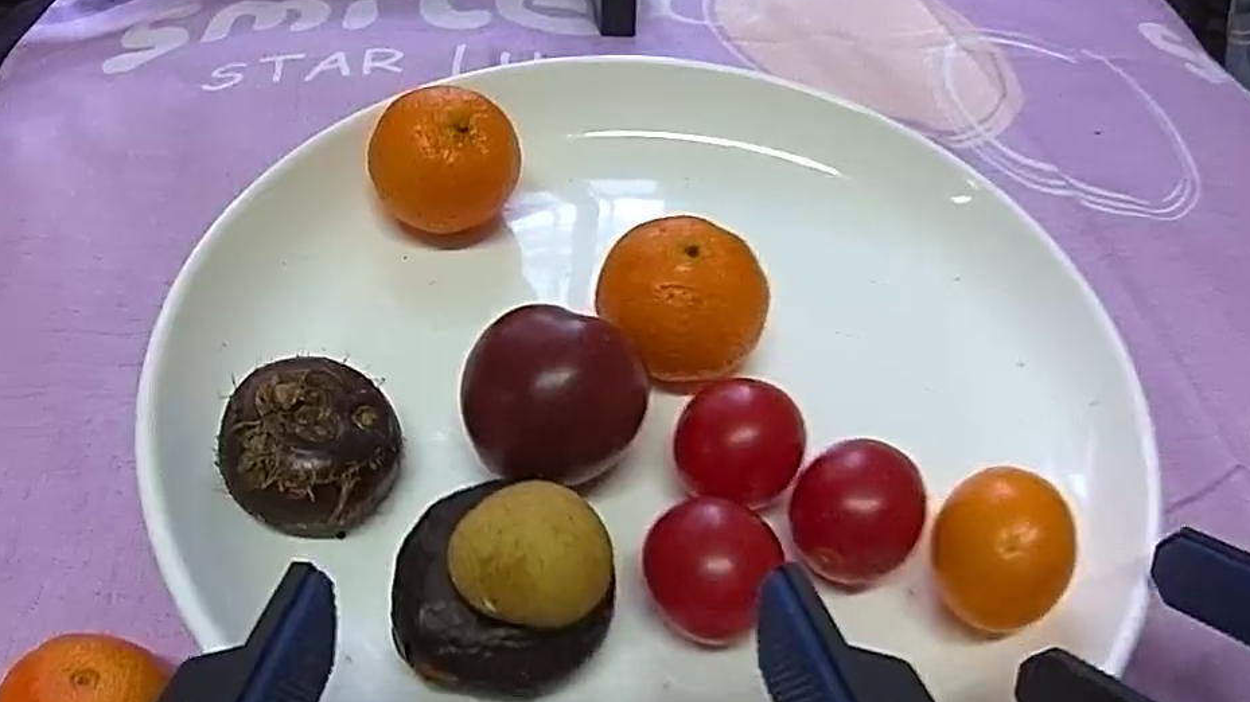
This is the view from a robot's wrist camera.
- If the camera pans right, will the tangerine seen at (73, 693) drift toward the middle of the frame?
= no
- Suppose the dark plum stays put and the tangerine seen at (73, 693) is blown away from it. Would the tangerine seen at (73, 693) drift to the right in the photo?
= no
- A caption banner slides in from one edge of the photo. From which edge, bottom or top, must it come to cover the dark plum before the tangerine seen at (73, 693)?
= top
- Suppose something hits the smooth orange fruit seen at (1003, 549) on the side opposite the small yellow-green fruit seen at (529, 553). Does the smooth orange fruit seen at (1003, 549) move right or left in the image?
= left
- Suppose the white plate seen at (1028, 241) gets bumped leftward in the photo. Does that move it toward the centre?
= yes
- Compared with the dark plum, does the dark brown fruit seen at (490, 631) have more room between it and the photo's bottom edge?
= no
